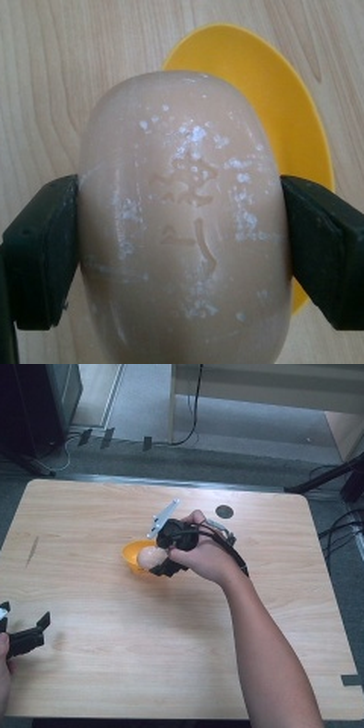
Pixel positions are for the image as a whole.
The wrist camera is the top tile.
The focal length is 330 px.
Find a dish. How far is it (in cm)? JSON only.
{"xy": [269, 91], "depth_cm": 15.2}
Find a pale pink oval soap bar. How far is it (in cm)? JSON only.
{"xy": [182, 220], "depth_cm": 7.5}
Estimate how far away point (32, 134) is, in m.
0.185
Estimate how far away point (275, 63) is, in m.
0.146
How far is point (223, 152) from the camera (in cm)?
8.1
